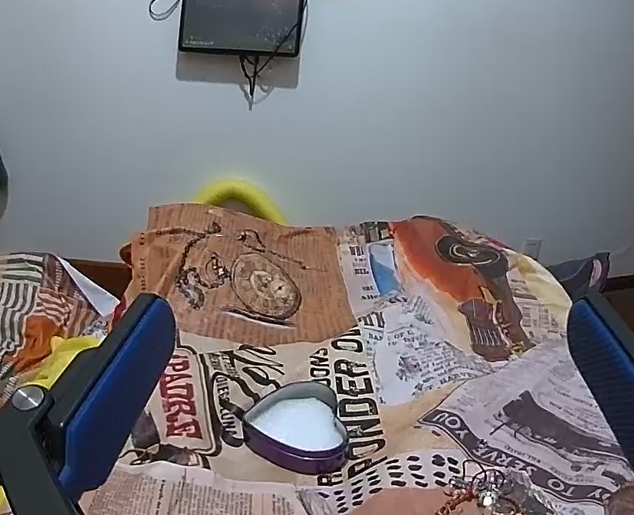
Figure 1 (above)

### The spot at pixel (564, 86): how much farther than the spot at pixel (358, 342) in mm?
1008 millimeters.

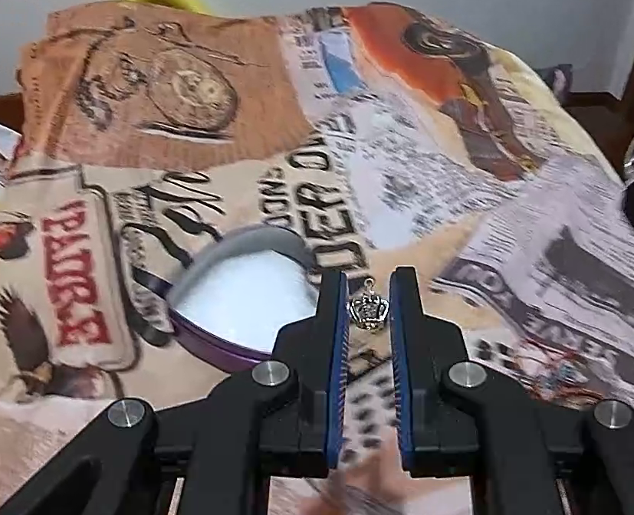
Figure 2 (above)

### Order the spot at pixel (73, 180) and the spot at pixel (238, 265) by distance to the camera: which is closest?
The spot at pixel (238, 265).

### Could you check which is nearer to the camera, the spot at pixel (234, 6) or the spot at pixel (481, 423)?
The spot at pixel (481, 423).

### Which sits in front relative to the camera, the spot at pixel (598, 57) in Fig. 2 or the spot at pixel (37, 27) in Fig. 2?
The spot at pixel (37, 27) in Fig. 2.

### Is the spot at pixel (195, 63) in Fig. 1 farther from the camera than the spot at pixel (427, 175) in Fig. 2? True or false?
True.

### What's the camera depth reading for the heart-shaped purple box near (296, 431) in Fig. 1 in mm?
440 millimeters.

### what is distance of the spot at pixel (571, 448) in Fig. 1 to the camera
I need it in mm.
396 millimeters.

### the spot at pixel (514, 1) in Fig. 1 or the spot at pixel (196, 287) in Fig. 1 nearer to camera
The spot at pixel (196, 287) in Fig. 1.

